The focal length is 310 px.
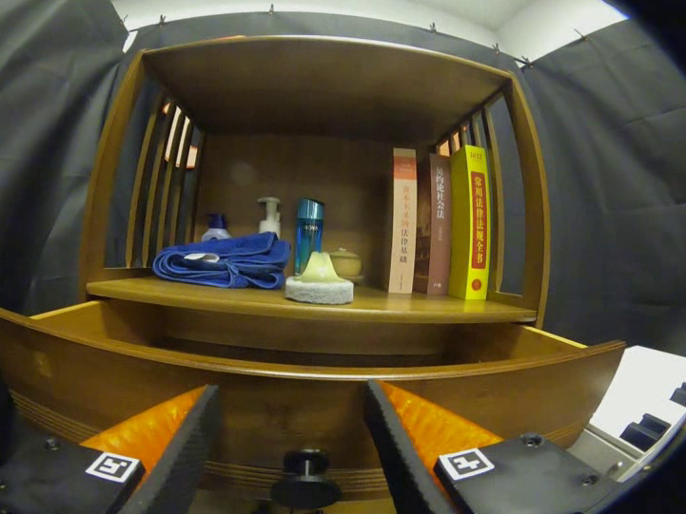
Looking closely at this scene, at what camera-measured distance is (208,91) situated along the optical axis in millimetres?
473

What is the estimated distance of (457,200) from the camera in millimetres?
528

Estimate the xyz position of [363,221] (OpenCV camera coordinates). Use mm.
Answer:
(50, -93, 720)

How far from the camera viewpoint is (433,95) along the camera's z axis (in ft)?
1.61

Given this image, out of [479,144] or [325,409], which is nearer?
[325,409]

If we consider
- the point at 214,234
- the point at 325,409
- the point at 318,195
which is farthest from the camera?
the point at 318,195

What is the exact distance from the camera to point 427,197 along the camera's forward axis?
22.06 inches

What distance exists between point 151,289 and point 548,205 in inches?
20.92

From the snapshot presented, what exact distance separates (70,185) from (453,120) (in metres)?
1.25

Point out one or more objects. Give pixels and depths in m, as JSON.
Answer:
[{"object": "small lidded jar", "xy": [347, 261], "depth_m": 0.616}, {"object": "drawer", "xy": [302, 388], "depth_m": 0.165}, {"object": "white pump bottle", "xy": [269, 218], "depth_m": 0.658}, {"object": "tall blue bottle", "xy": [309, 231], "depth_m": 0.637}, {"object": "small blue-capped bottle", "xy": [215, 226], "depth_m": 0.639}, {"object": "wooden hutch", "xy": [321, 75], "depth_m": 0.447}]

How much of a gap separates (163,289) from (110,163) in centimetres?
21.6

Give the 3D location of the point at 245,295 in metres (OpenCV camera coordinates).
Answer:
(-0.116, 0.054, 0.359)

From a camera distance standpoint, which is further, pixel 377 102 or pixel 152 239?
pixel 377 102

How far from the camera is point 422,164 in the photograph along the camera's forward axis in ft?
1.89

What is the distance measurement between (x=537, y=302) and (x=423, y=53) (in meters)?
0.43

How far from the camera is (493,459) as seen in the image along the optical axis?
0.215 feet

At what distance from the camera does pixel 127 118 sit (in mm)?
332

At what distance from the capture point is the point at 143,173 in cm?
41.1
